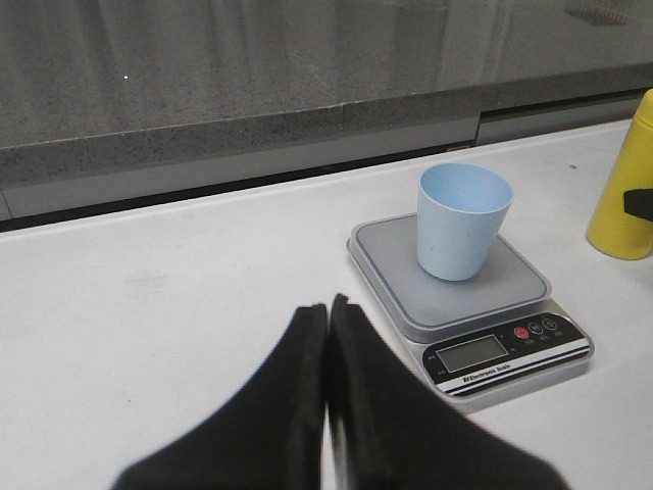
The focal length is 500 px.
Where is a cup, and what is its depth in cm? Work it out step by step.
Location: (465, 199)
Edges: (465, 163), (465, 279)
Size in the image = 279 - 163 = 116 px
Real size ≈ 9.9 cm
Distance = focal length · real size / size in the image = 500 · 9.9 / 116 = 42.7 cm
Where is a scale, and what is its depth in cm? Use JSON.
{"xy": [488, 337], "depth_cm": 41.1}
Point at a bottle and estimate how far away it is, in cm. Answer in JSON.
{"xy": [619, 230], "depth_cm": 50.3}
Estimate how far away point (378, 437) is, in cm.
6.5
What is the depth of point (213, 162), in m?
0.58
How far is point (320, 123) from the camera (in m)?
0.59
